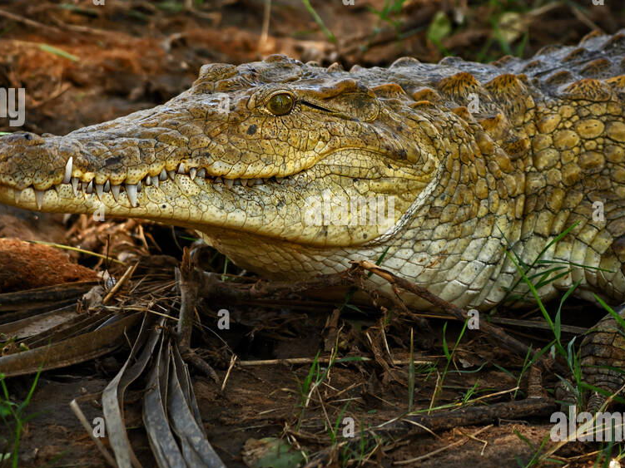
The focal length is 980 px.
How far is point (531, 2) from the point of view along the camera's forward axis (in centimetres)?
687

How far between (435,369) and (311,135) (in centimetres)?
102

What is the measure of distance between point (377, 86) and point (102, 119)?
2.03 m

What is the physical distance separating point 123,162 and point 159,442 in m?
0.99

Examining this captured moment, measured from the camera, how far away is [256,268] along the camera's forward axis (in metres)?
4.10

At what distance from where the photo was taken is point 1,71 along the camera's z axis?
569cm

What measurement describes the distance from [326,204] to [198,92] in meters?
0.71

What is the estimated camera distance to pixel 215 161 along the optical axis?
3611 millimetres

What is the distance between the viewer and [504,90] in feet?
14.2

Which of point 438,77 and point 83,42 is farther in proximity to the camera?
point 83,42

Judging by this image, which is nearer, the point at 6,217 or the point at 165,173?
the point at 165,173

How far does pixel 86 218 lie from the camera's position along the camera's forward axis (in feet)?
16.2

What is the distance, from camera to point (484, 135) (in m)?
4.12

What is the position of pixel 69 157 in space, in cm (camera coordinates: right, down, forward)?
(-82, -26, 333)

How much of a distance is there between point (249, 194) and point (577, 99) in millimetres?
1639

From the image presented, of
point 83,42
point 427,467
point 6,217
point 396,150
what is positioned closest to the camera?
point 427,467

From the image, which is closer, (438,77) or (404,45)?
(438,77)

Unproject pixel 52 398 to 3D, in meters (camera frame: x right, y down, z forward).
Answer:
(-0.89, 0.57, 3.38)

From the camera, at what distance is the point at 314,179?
380cm

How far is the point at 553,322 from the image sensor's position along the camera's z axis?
13.1 ft

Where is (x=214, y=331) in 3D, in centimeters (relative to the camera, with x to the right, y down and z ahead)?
(-39, 39, 391)

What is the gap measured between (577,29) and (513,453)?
4.22 m

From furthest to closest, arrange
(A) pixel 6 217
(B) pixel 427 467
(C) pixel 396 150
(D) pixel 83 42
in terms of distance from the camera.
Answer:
(D) pixel 83 42 > (A) pixel 6 217 > (C) pixel 396 150 > (B) pixel 427 467
